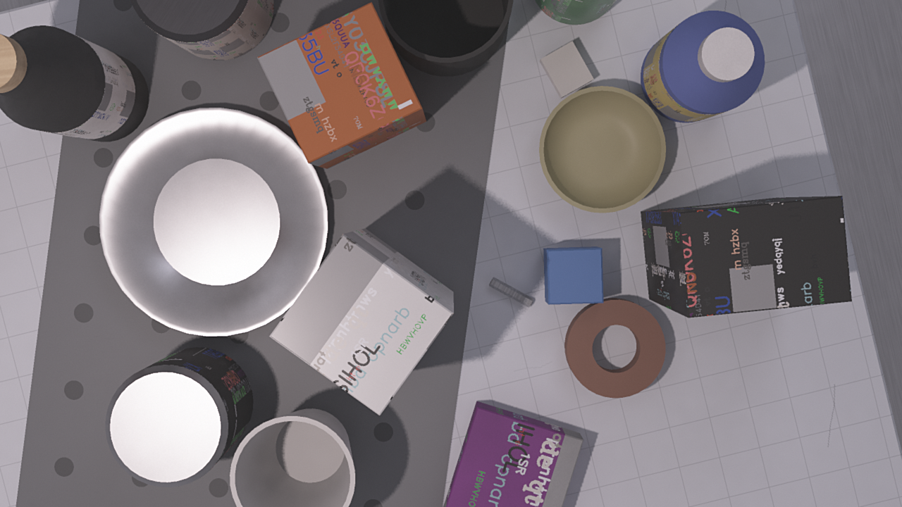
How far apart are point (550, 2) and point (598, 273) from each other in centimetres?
17.7

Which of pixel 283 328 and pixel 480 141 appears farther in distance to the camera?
pixel 480 141

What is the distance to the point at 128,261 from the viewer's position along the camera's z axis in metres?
0.903

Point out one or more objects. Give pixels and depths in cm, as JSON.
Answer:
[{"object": "box", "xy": [747, 255], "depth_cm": 76.1}]

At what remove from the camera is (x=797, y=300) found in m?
0.762

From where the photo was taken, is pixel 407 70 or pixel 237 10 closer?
pixel 237 10

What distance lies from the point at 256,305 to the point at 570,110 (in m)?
0.247

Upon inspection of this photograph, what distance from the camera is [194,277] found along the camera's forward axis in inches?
35.92

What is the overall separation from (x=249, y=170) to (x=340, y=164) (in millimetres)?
60

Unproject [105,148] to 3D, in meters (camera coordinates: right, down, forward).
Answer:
(-0.233, -0.071, 0.914)

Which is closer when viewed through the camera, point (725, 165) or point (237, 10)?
point (237, 10)

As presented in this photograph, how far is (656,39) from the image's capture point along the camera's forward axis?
0.911 m

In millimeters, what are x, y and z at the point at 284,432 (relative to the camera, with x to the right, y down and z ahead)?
(-113, 121, 916)

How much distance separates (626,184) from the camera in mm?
907

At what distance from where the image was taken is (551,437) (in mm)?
891

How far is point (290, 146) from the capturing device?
0.898 metres

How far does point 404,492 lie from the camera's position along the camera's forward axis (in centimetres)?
92.1

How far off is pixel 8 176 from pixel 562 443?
413 millimetres
